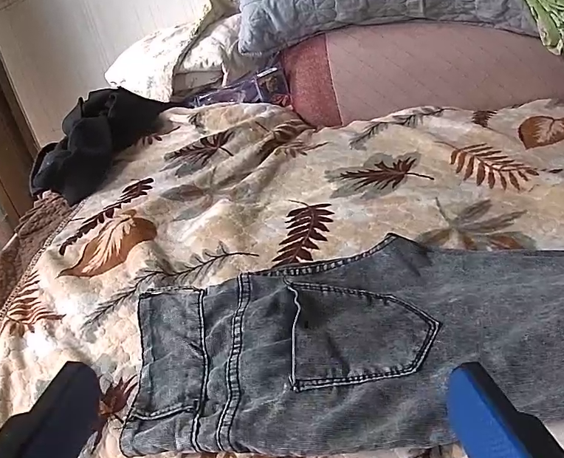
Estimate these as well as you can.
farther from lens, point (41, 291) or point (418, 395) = Point (41, 291)
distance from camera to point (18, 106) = 1236 mm
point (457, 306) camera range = 393 mm
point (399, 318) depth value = 389 mm
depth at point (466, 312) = 384 mm
